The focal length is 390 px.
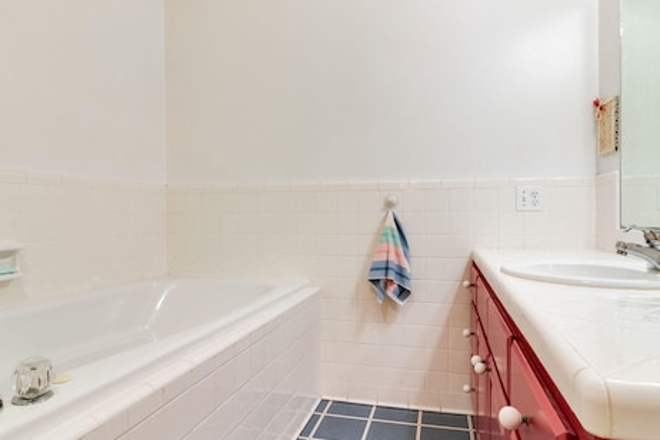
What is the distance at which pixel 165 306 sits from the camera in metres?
2.00

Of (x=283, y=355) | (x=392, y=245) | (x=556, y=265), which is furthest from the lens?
(x=392, y=245)

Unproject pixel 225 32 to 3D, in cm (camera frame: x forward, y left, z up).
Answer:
(221, 58, 104)

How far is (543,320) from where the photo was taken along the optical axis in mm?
571

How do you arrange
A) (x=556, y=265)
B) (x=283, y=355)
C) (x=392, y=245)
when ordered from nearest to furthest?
1. (x=556, y=265)
2. (x=283, y=355)
3. (x=392, y=245)

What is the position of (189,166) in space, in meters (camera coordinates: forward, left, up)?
(2.28, 0.80, 0.30)

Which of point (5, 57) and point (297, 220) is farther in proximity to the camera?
point (297, 220)

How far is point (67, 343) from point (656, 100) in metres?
2.34

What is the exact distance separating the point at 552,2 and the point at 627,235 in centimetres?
112

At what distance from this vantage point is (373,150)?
6.57ft

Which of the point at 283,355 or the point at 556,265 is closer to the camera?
the point at 556,265

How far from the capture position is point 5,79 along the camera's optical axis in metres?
1.49

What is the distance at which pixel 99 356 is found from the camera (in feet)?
5.42

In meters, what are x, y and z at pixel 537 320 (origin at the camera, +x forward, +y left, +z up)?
(0.58, -0.31, -0.15)

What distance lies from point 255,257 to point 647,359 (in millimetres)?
1906

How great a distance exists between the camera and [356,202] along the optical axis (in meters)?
2.00

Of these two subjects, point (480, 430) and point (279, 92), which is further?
point (279, 92)

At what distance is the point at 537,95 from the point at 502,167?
1.21 ft

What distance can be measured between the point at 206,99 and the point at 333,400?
178 centimetres

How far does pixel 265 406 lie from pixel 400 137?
1.35 m

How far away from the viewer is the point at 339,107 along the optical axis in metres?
2.04

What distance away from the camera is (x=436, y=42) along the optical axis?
1.93 m

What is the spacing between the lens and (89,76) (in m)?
1.85
